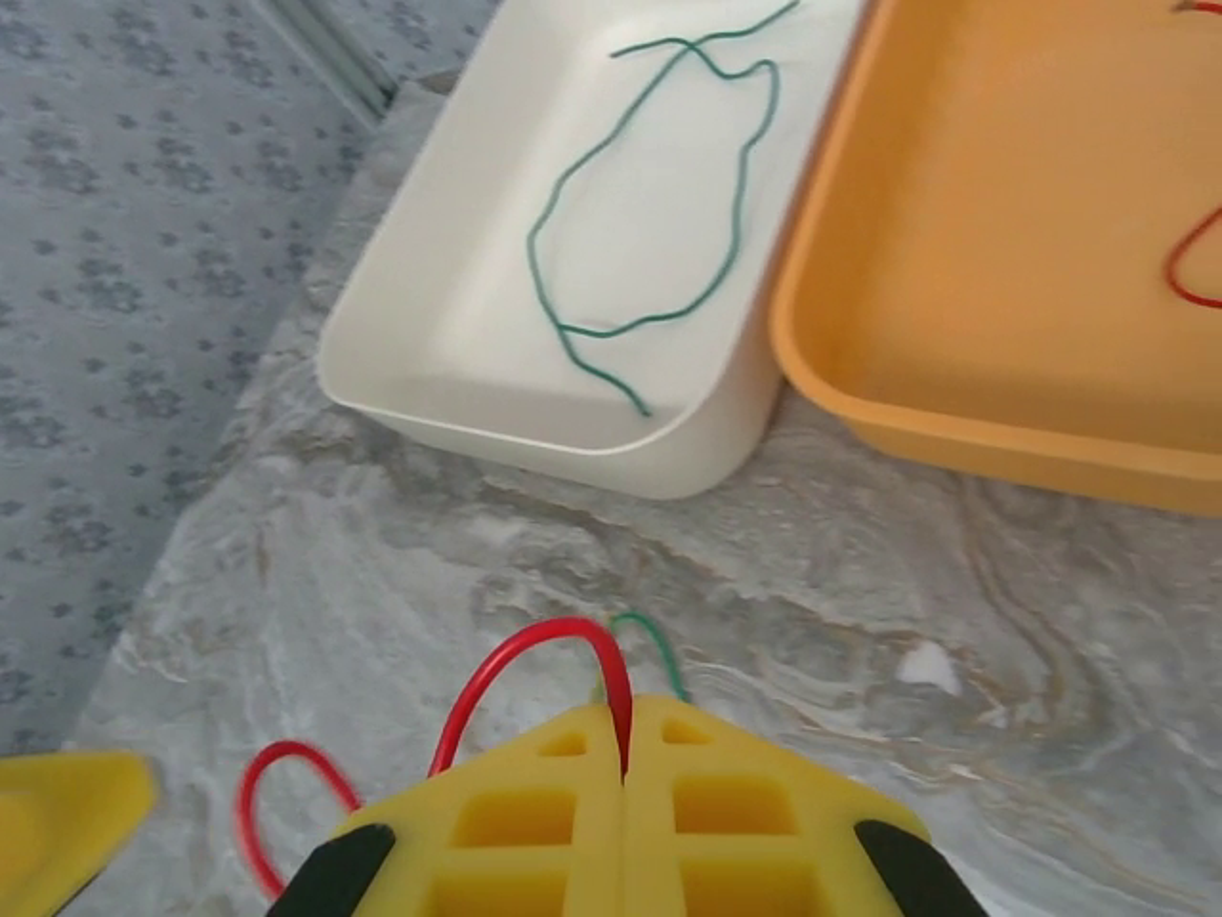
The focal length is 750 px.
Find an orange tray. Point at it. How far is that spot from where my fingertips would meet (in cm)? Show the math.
Where the fingertips would meet: pixel (622, 741), depth: about 9.3 cm
Orange tray: pixel (1020, 151), depth: about 34.7 cm
Forward = object depth - fingertip depth = 34.7 - 9.3 = 25.4 cm
Right of the fingertips: about 19.0 cm
Down from the fingertips: about -18.0 cm
Distance = sqrt(forward^2 + right^2 + down^2) = sqrt(25.4^2 + 19.0^2 + (-18.0)^2) = 36.5 cm
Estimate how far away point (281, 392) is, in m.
0.558
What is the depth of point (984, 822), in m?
0.252
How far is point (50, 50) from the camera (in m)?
0.514
